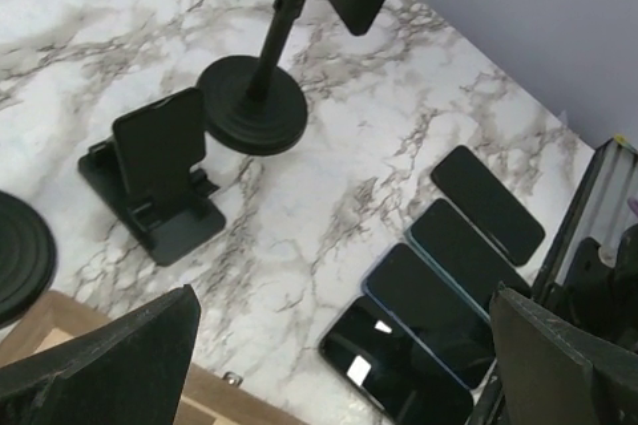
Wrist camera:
If a printed copy of the photo were rotated by 180 degrees once, where would the black stand near 138,171 be, right or left?
Answer: right
Dragging the black stand near 138,171 to the right in the image: away from the centre or toward the centre?
Answer: toward the centre
